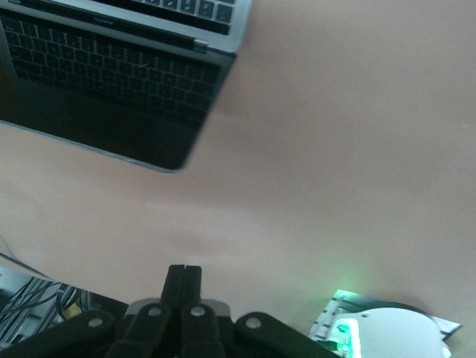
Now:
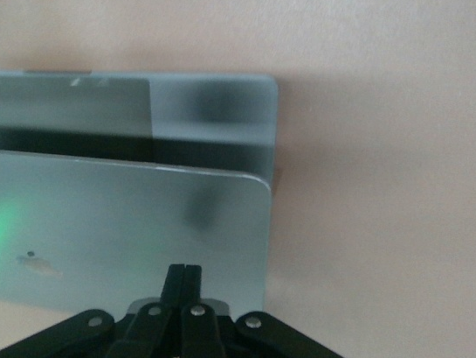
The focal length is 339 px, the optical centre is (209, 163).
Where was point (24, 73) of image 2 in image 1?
out of view
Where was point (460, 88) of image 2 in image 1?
out of view
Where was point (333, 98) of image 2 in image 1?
out of view
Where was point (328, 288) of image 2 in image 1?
[296, 10]
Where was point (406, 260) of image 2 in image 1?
out of view
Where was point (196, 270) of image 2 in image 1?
on the gripper
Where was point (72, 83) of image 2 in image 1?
out of view
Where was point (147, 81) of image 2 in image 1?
out of view
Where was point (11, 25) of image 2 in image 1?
out of view
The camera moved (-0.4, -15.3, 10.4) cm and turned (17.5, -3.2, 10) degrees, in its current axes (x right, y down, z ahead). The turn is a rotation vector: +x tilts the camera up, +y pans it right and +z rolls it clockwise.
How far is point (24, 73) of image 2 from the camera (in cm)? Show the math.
Same point in image 1: out of view, so can't triangulate
Depth by eye ~ 23.6 cm
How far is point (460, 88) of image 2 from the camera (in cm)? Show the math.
Same point in image 1: out of view, so can't triangulate
Depth by eye ~ 19.6 cm
